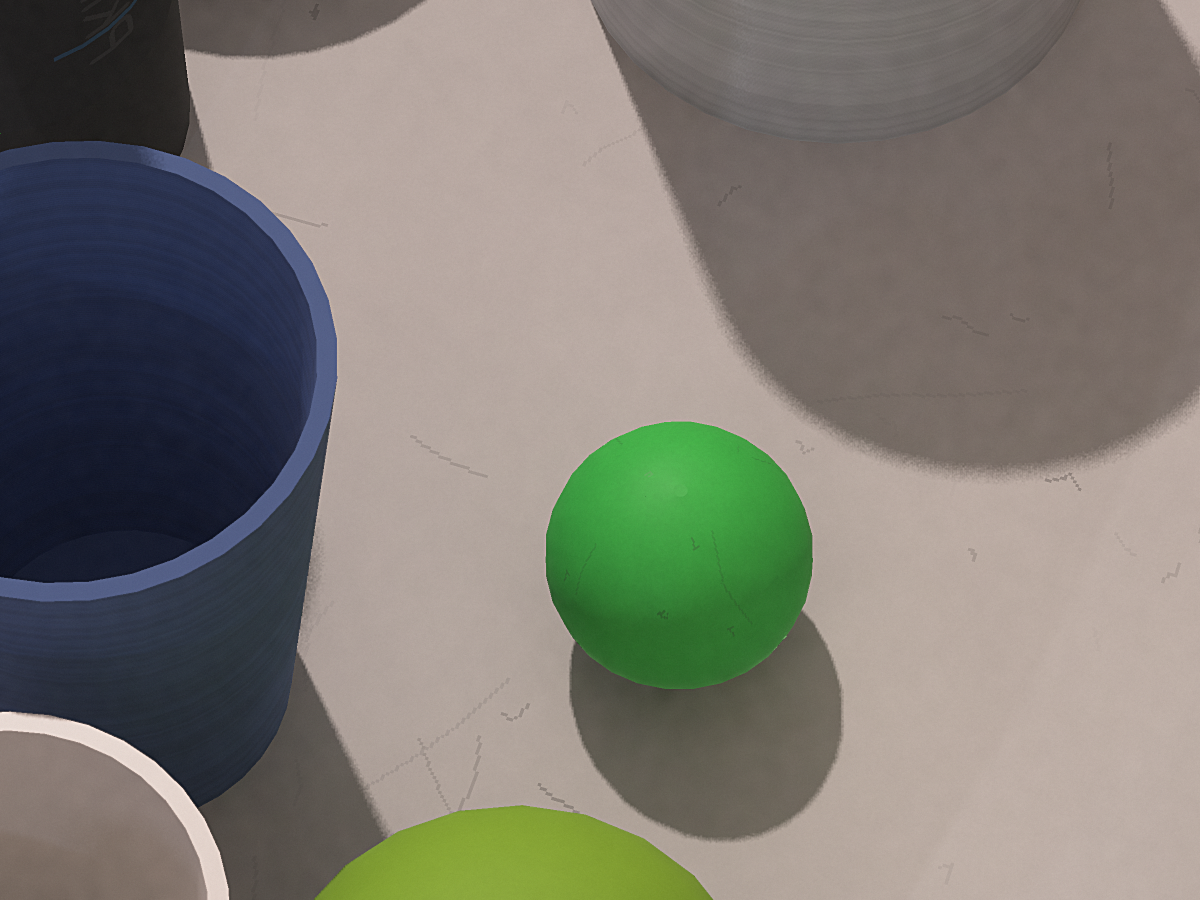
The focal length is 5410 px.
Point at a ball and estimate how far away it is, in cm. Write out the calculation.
Location: (679, 555)
Edge pixels: (546, 555), (812, 555)
Apparent span = 812 - 546 = 266 px
True span ≈ 4.2 cm
Depth = focal length · true span / apparent span = 5410 · 4.2 / 266 = 85.4 cm
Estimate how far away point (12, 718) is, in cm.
78.0
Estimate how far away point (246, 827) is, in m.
0.864
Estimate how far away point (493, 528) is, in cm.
89.0
